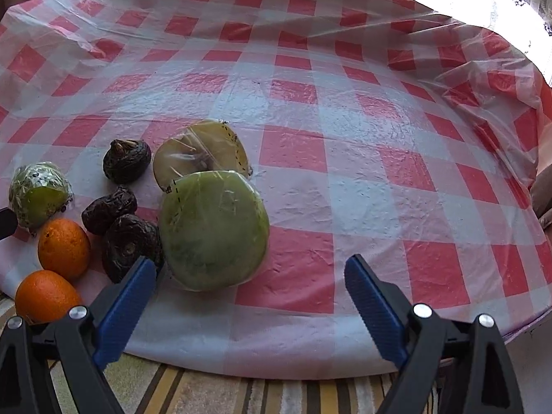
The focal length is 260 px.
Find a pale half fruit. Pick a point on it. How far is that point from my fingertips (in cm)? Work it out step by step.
Where the fingertips would meet: pixel (253, 260), depth: about 12.9 cm
Pale half fruit: pixel (209, 144), depth: about 16.7 cm
Forward = object depth - fingertip depth = 16.7 - 12.9 = 3.8 cm
Right of the fingertips: about -2.9 cm
Down from the fingertips: about -6.7 cm
Distance = sqrt(forward^2 + right^2 + down^2) = sqrt(3.8^2 + (-2.9)^2 + (-6.7)^2) = 8.2 cm
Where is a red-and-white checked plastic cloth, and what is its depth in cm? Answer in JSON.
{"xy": [396, 131], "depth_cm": 25.5}
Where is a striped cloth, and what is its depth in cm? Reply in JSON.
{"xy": [225, 407], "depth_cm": 9.0}
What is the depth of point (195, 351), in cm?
11.1
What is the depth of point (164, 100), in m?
0.27
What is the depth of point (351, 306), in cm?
13.1
